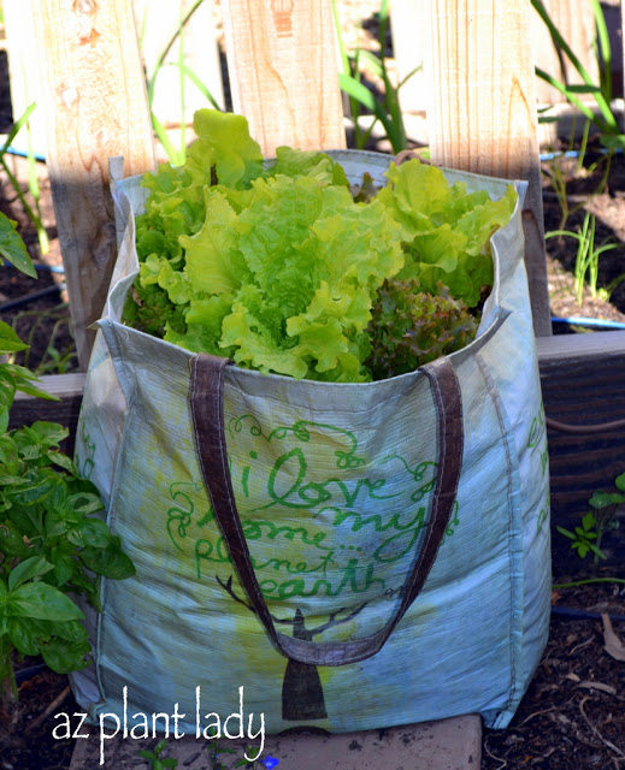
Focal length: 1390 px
How far does the brown fabric strap lie from the point of view of this shot? I need it in m. No need to be exact. Answer in JSON. -> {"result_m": 1.1}
Need depth of the green basil leaf at pixel (42, 603) from the camera. I need it in m. No need to be exact. Answer in JSON. -> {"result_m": 1.1}
Find the distance between the point at (184, 532) and the camera. I need it in m. No need to be exact. Answer in JSON. -> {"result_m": 1.2}
Can you measure the concrete paver at pixel (308, 751) to the brown fabric strap at pixel (231, 520)? I need it in m. No need to be exact. Answer in JSON. -> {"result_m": 0.3}
The point at (54, 324) and the concrete paver: which of them is farther from the lens? Answer in JSON. -> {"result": "point at (54, 324)"}
Tell me the distance between the point at (348, 605) and the reusable grocery bag at pixel (318, 522). I need it in m. No need to be exact. Answer in JSON. -> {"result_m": 0.1}
How long would a straight line from the green basil leaf at pixel (42, 603) to the point at (54, 324) be? I need it in m. No need to be exact. Answer in JSON. -> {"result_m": 0.8}
How much distance separates the camera from the reusable grocery bag? I need it in m. No need to be exact. Answer in JSON. -> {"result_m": 1.2}
